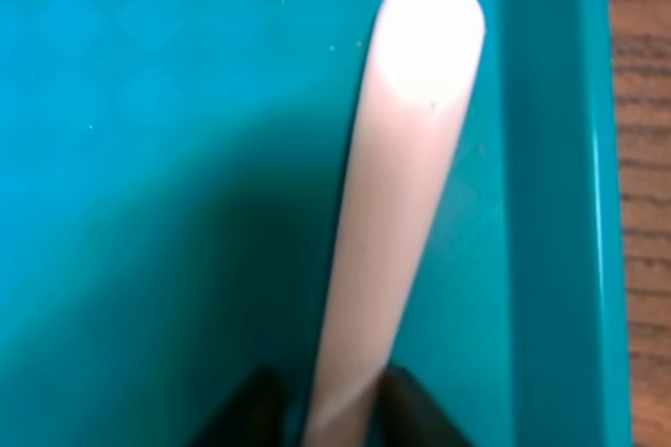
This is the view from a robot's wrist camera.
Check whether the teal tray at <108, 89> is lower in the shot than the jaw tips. no
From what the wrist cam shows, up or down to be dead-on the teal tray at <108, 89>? up
